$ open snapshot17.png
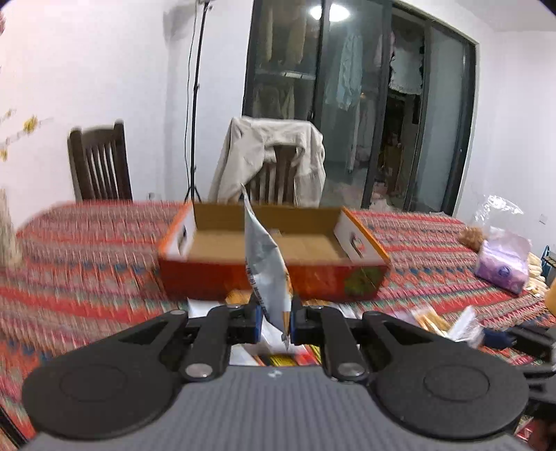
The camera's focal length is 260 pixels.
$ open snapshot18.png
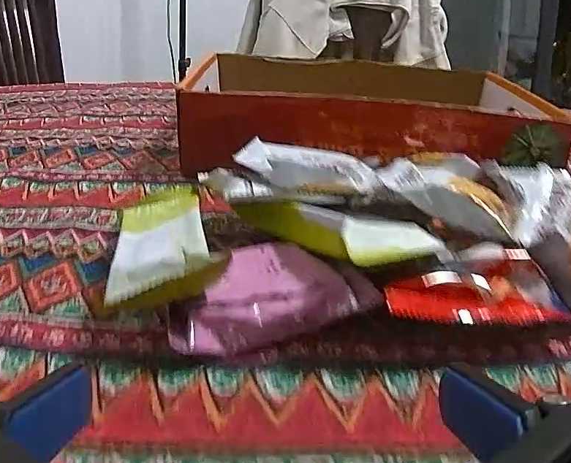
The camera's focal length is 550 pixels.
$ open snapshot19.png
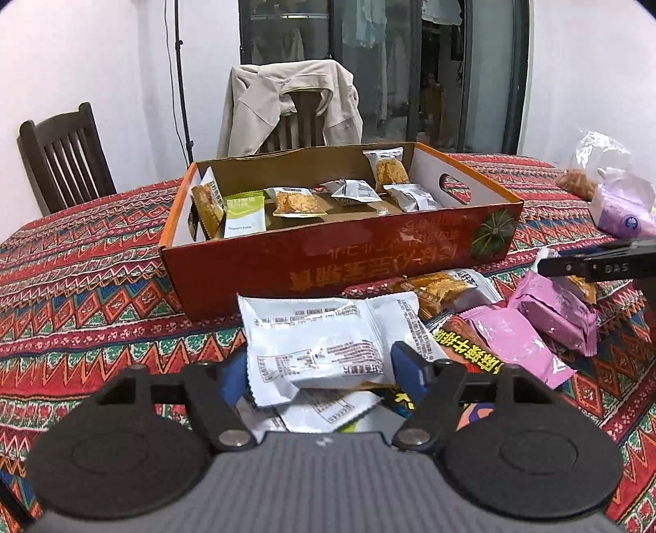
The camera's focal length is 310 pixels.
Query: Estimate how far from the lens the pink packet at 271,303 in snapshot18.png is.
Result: 233 millimetres
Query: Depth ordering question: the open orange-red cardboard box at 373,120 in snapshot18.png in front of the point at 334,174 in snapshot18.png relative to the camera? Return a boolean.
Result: false
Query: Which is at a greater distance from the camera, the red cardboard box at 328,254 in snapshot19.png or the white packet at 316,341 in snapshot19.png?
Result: the red cardboard box
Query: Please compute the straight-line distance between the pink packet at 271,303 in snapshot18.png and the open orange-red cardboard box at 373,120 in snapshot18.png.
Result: 215 millimetres
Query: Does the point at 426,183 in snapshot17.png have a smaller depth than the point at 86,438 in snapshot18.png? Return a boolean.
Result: false
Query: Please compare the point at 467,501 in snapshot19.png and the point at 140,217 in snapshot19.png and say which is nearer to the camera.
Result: the point at 467,501 in snapshot19.png
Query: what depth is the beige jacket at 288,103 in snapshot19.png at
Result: 1033 millimetres
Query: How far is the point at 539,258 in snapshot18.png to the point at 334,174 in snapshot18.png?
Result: 120 millimetres
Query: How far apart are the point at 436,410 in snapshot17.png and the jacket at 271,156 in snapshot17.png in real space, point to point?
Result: 1305 millimetres
